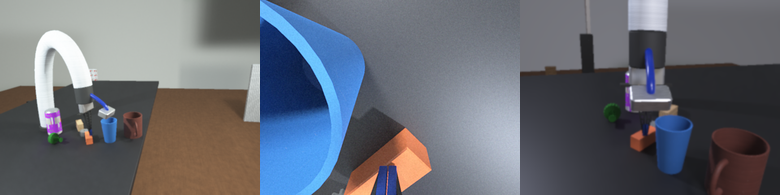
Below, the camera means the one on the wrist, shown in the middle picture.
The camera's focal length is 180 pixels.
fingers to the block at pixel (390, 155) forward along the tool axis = 0.008 metres
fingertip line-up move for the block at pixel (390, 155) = 0.002 metres right; 0.006 metres up
